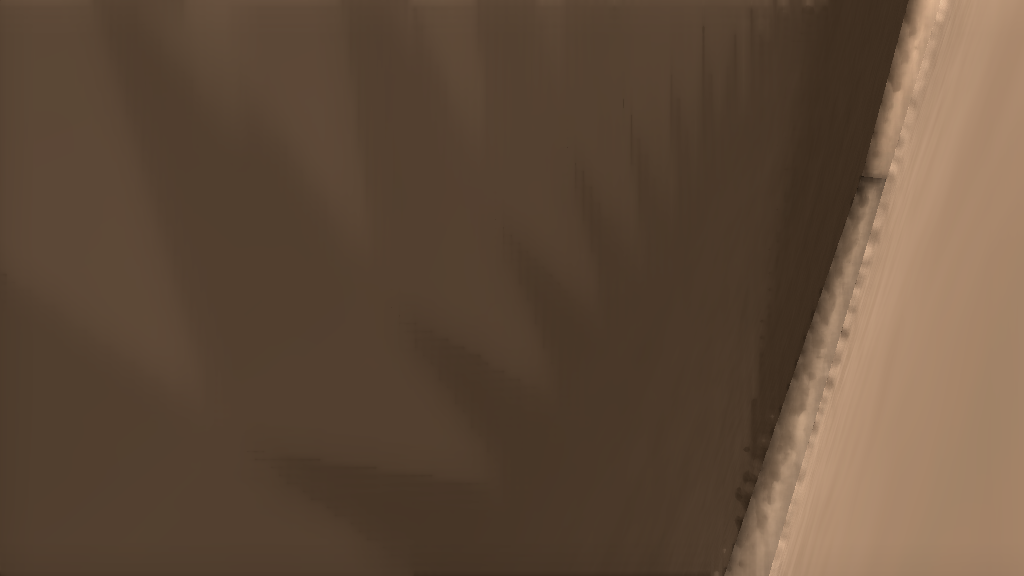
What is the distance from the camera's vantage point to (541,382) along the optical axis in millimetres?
250

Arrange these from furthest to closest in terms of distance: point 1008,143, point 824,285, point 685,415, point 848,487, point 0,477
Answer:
1. point 824,285
2. point 685,415
3. point 848,487
4. point 0,477
5. point 1008,143

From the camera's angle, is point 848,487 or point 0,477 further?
point 848,487

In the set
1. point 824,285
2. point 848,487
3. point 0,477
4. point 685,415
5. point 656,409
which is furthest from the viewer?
point 824,285

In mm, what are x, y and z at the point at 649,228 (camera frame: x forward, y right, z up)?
(320, 83, 36)

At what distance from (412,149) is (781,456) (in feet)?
7.244

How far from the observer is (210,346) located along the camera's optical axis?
0.371 feet

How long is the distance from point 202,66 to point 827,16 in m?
0.790

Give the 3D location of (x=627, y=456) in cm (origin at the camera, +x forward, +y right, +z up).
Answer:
(40.7, 8.9, -13.0)

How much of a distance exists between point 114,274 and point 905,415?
13.3 centimetres

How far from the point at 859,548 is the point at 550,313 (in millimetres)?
163

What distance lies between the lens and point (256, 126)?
109 mm

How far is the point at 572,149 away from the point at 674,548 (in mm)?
673

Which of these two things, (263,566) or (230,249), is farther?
(263,566)

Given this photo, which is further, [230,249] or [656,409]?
[656,409]

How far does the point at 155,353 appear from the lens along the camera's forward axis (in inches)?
4.10

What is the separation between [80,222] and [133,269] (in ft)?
0.038

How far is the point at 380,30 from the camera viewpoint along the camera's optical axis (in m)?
0.128

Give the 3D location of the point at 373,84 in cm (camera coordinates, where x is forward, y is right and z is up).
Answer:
(13.1, -3.4, 5.0)

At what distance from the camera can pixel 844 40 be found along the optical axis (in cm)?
86.7

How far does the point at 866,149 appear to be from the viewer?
2.667 m

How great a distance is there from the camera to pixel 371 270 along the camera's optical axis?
14.5 centimetres

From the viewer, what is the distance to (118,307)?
0.318ft
